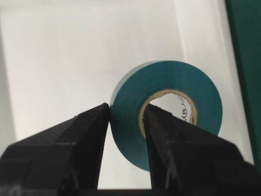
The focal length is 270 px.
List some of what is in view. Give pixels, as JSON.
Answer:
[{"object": "green tape roll", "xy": [167, 110]}]

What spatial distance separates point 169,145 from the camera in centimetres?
9.0

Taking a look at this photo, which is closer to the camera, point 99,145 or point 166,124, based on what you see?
point 166,124

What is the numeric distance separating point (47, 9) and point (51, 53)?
3.9 centimetres

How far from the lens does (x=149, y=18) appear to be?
252 millimetres

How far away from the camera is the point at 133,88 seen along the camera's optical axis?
0.145 meters

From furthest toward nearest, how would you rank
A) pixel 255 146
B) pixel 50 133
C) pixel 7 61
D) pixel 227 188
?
1. pixel 255 146
2. pixel 7 61
3. pixel 50 133
4. pixel 227 188

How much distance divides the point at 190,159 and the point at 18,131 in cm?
18.0

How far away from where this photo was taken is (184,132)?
0.327ft

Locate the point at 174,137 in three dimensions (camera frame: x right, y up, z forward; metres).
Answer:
(0.016, -0.013, 0.095)

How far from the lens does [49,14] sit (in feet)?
0.764

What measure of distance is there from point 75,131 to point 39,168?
27mm

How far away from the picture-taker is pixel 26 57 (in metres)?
0.227

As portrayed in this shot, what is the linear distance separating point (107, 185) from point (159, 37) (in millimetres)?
144

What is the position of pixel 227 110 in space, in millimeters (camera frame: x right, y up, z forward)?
(87, -8, 234)

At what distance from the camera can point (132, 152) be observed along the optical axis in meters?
0.153

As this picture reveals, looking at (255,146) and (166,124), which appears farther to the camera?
(255,146)

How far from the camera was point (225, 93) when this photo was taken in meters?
0.235
